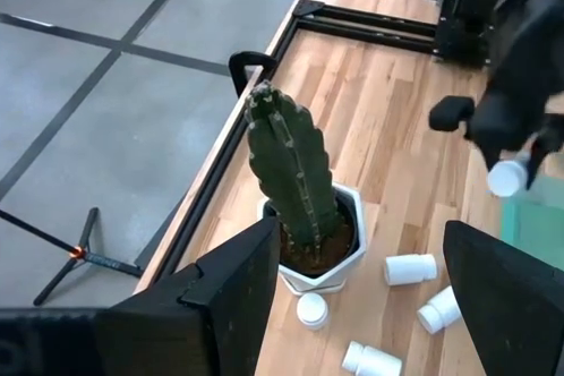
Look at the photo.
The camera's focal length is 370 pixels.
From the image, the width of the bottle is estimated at 4.4 cm.
